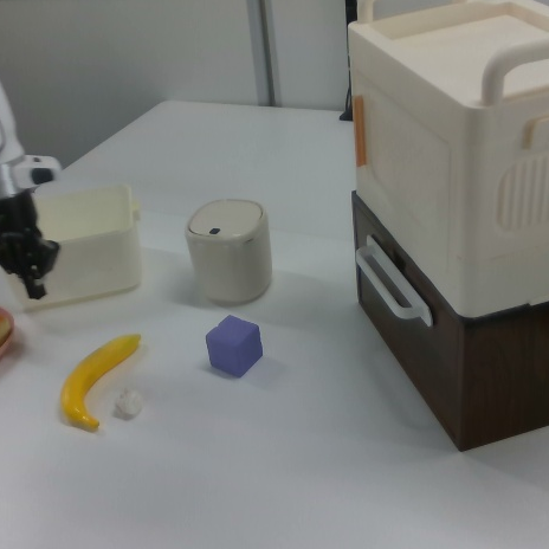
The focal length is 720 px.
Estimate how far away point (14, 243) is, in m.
1.087
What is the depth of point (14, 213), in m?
1.041
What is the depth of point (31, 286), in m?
1.132
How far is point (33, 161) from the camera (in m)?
1.042
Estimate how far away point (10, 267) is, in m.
1.119
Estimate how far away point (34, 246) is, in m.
1.076
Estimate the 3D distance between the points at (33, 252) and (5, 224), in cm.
6.5
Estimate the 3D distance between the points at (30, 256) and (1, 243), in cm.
4.7
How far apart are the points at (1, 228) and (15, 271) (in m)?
0.093
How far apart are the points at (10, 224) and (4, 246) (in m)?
0.059
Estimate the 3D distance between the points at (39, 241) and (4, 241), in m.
0.058
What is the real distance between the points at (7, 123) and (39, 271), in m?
0.227
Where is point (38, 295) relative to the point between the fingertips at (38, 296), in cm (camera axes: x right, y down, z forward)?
0.5, -0.3, -1.6
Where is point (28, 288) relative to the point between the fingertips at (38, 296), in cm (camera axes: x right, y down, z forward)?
-1.1, -1.4, -1.3
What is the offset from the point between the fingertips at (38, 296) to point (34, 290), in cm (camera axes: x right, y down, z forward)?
0.0, -1.0, -2.0
